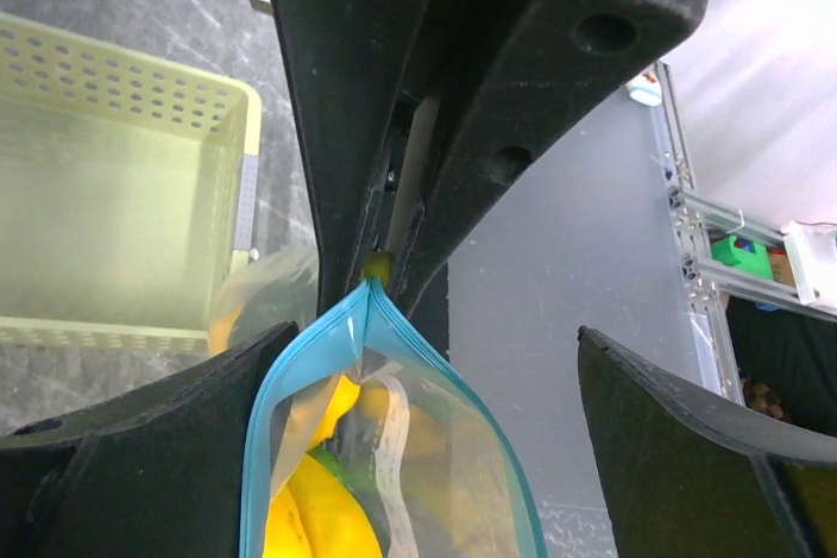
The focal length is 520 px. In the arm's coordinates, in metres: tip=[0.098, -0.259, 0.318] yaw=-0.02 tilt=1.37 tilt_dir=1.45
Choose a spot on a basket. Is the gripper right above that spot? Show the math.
Basket: pixel (107, 136)
Spot straight below the gripper: (262, 452)
Offset right in the picture ~ -0.167 m
Offset up in the picture ~ 0.234 m
Picture right, in the arm's axes = (cos(yaw), sin(yaw)) = (cos(-0.02), sin(-0.02)) = (1.000, -0.020)
Picture up, in the arm's axes = (-sin(yaw), cos(yaw)) = (0.020, 1.000)
Move = offset right * picture right + offset up * picture up = -0.167 * (1.000, -0.020) + 0.234 * (0.020, 1.000) = (-0.162, 0.237) m
Goal = tip + move = (0.098, -0.259) + (-0.162, 0.237) = (-0.064, -0.022) m
Distance to move = sqrt((-0.162)**2 + 0.237**2) = 0.287 m
Lined up (within 0.02 m)? 0.287 >= 0.02, so no
